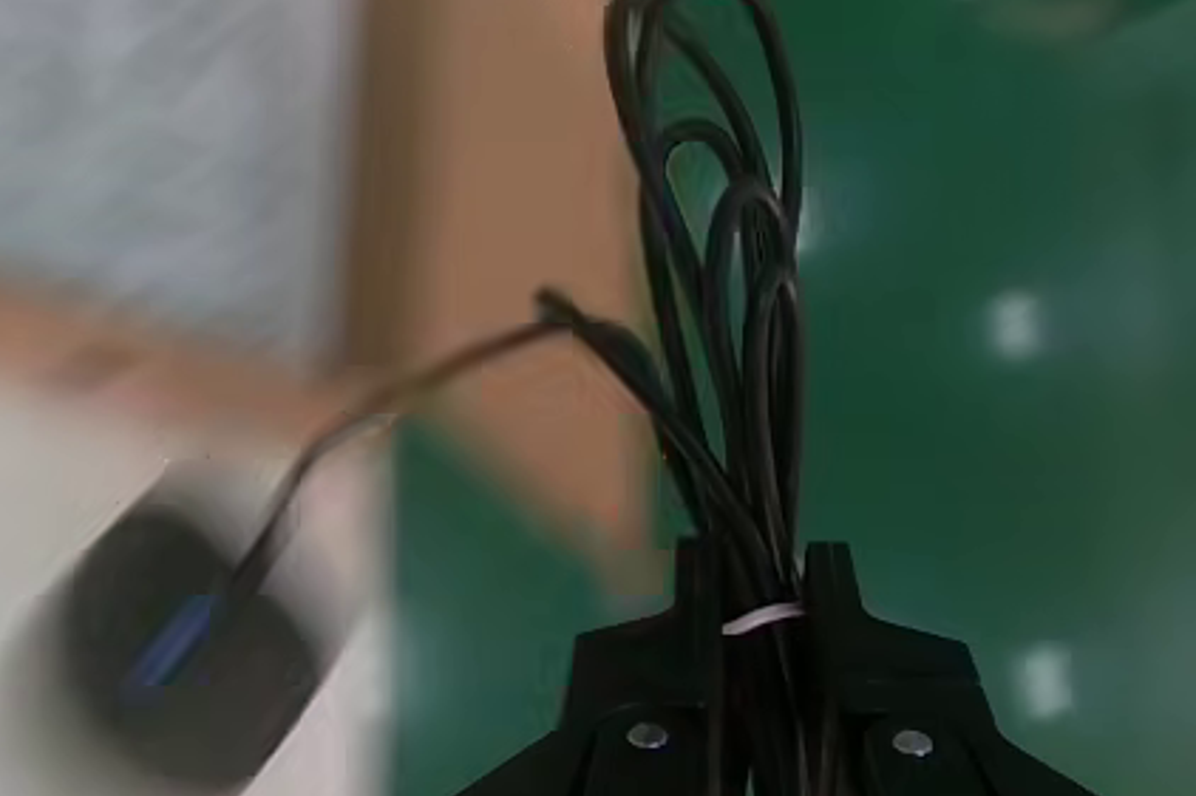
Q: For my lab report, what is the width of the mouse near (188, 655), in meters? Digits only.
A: 0.081
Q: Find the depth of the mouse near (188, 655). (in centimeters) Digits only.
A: 37.5
